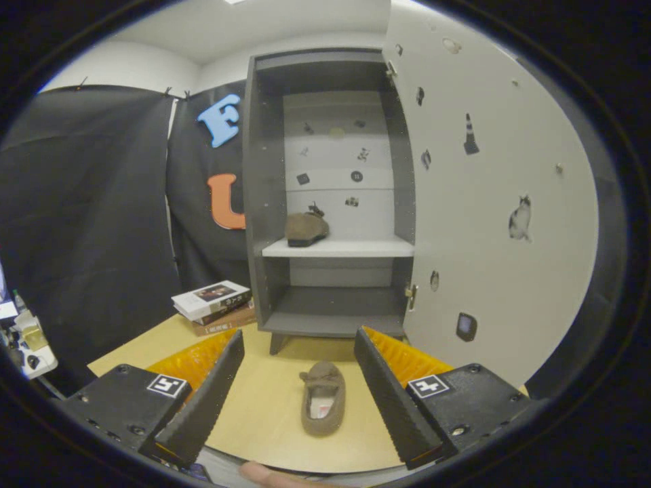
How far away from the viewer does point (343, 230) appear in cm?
70.6

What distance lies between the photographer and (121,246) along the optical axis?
2.350ft

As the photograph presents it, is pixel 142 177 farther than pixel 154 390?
Yes

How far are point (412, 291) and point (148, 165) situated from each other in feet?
4.443

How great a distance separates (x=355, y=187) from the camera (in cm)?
67.8

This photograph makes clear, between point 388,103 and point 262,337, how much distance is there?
91.1cm

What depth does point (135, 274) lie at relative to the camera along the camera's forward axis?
0.784 m

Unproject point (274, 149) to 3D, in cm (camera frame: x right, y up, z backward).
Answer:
(-13.7, 31.2, -57.0)

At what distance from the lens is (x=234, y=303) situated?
741mm

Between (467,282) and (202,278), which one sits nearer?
(467,282)

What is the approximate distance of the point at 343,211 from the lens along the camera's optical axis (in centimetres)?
69.6

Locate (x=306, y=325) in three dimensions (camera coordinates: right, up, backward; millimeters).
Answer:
(-41, -218, -485)

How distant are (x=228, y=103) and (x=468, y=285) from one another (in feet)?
4.526

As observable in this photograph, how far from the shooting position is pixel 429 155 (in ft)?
1.012

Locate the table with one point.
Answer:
[263, 420]

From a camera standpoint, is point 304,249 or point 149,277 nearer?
point 304,249

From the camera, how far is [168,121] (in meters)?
0.918

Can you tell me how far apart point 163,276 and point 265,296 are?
0.866 m
